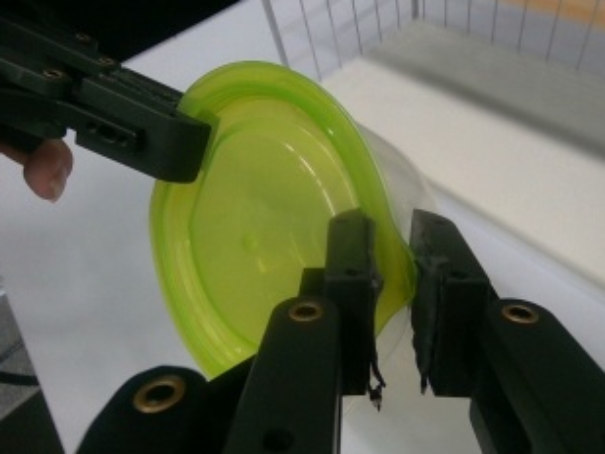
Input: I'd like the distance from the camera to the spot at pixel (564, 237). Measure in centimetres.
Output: 22.6
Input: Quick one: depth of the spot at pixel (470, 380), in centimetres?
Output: 7.6
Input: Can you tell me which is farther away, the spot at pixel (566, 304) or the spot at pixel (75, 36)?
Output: spot at pixel (566, 304)
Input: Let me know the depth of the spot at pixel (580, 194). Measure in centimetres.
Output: 23.9
